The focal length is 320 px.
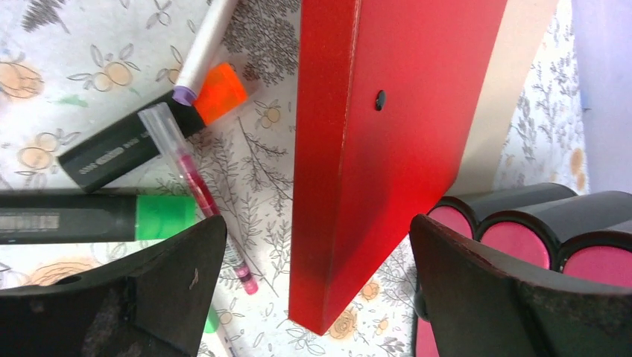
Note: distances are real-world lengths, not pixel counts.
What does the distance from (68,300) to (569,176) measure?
1.912 ft

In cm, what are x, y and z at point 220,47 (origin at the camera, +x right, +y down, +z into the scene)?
(-6.2, -8.6, 20.4)

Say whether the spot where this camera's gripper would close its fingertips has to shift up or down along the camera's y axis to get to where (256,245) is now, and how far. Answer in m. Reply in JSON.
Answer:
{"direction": "down", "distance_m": 0.028}

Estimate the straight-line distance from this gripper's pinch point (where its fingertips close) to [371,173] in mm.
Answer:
34

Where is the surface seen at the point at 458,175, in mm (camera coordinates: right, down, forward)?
(148, -8, 340)

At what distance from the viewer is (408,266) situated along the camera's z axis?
1.050ft

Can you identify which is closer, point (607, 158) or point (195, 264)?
point (195, 264)

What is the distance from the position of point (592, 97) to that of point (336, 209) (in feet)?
1.699

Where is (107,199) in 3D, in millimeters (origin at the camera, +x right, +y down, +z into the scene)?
(-115, 9, 173)

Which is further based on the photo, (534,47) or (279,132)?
(534,47)

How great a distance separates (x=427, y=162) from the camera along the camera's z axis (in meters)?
0.219

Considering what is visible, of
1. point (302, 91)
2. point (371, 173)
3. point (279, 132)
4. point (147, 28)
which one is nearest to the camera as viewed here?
point (302, 91)

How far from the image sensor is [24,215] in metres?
0.156

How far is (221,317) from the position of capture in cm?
22.9

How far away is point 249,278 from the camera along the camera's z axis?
0.226 m

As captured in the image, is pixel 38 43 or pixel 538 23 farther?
pixel 538 23

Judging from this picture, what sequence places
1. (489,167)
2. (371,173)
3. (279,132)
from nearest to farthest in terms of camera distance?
1. (371,173)
2. (279,132)
3. (489,167)

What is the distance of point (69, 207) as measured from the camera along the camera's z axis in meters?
0.164

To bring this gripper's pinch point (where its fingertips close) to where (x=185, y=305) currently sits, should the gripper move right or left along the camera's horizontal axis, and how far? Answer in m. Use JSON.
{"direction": "left", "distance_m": 0.043}

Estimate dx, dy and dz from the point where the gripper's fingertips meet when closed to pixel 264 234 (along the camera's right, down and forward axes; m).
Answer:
(-0.039, 0.020, 0.088)

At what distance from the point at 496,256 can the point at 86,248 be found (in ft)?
0.675

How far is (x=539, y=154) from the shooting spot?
41.8 cm

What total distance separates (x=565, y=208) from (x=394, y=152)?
19.4 cm

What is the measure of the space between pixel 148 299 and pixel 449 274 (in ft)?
0.292

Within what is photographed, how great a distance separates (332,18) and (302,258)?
90mm

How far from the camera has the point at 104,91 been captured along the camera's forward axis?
0.578ft

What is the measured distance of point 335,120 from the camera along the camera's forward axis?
0.341 ft
